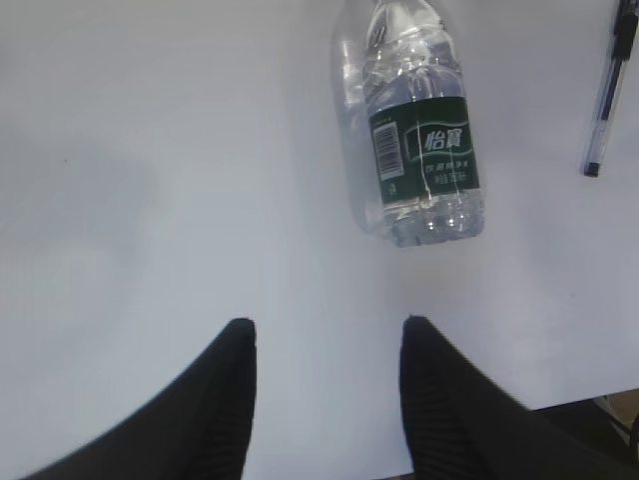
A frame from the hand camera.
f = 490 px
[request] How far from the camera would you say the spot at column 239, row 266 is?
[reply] approximately 329 mm
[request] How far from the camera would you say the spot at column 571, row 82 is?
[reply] approximately 340 mm
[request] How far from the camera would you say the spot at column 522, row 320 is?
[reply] approximately 338 mm
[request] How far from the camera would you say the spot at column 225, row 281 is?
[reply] approximately 328 mm
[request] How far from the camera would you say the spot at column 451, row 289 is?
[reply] approximately 335 mm
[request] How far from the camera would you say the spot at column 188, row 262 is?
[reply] approximately 327 mm
